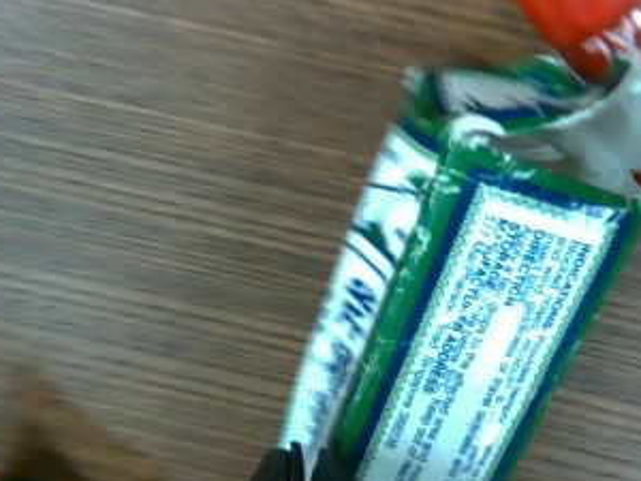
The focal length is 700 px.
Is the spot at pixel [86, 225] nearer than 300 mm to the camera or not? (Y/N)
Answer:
Y.
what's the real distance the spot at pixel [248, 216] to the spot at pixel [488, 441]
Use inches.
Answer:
2 in.
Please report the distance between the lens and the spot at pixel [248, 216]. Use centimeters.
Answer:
12 cm.
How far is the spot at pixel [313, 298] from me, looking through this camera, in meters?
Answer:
0.12 m.
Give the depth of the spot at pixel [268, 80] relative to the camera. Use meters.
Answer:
0.11 m.
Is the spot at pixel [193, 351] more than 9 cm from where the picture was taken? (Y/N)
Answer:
Y.
